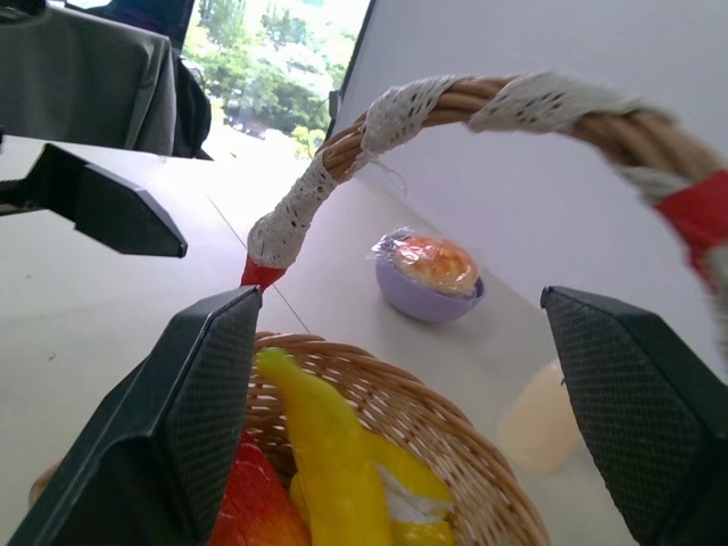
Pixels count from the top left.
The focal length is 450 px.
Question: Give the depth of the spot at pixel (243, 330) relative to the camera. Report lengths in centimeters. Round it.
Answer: Somewhere near 9 centimeters.

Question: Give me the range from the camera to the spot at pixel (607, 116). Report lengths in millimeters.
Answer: Its depth is about 101 millimeters.

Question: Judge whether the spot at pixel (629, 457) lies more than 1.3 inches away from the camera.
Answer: yes

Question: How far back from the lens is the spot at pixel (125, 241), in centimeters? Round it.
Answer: 17 centimeters or so.

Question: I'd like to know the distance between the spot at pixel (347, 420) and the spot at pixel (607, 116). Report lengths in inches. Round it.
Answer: It comes to 7 inches.

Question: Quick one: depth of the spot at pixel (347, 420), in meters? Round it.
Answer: 0.22 meters, roughly.

